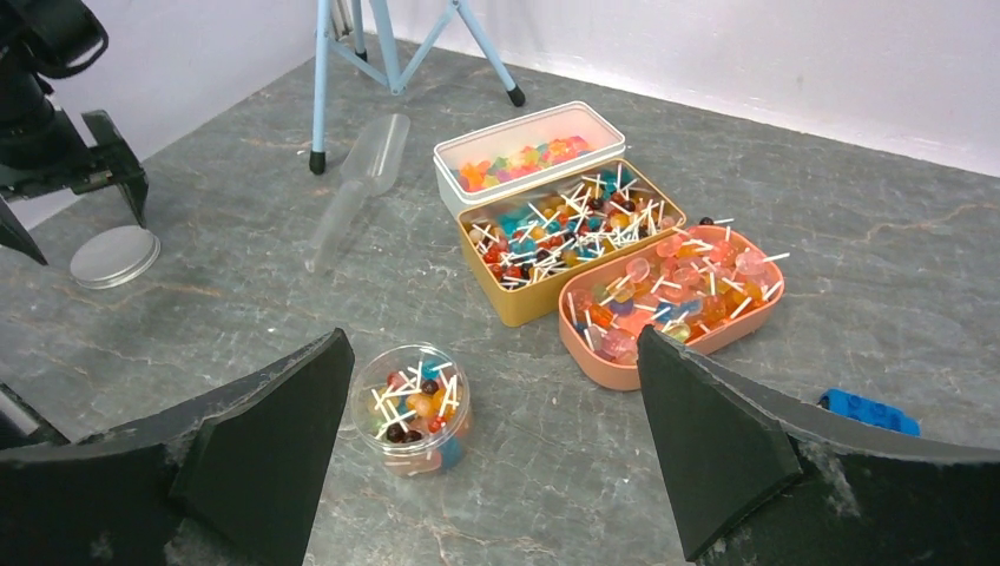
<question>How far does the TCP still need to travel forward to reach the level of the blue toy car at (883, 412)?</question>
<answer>7.6 centimeters ahead.</answer>
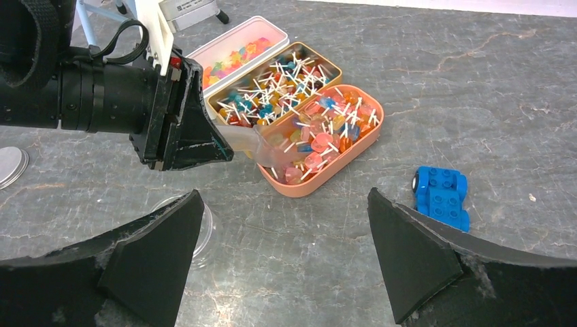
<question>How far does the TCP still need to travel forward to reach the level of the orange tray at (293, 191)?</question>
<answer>13.0 centimeters ahead.</answer>
